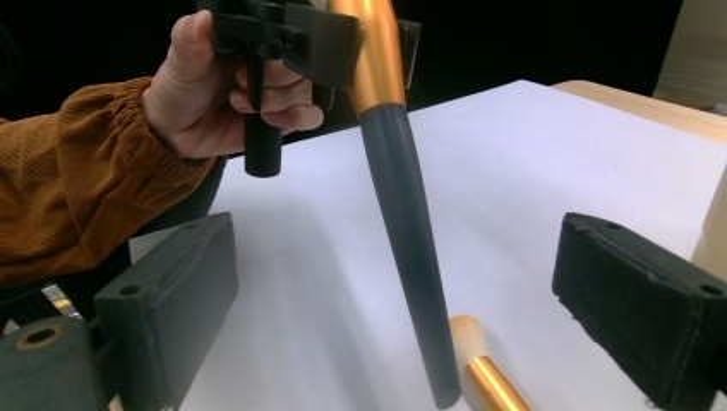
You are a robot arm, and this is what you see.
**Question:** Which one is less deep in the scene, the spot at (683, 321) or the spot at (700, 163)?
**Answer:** spot at (683, 321)

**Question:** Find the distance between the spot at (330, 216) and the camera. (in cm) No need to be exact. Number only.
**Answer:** 37

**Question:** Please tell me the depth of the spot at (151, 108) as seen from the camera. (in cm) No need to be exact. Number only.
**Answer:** 23

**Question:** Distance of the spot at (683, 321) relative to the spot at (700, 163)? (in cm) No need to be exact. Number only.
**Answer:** 36

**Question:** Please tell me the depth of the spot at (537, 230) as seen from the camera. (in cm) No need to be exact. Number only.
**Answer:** 29

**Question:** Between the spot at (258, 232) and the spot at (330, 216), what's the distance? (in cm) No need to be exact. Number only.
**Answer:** 7

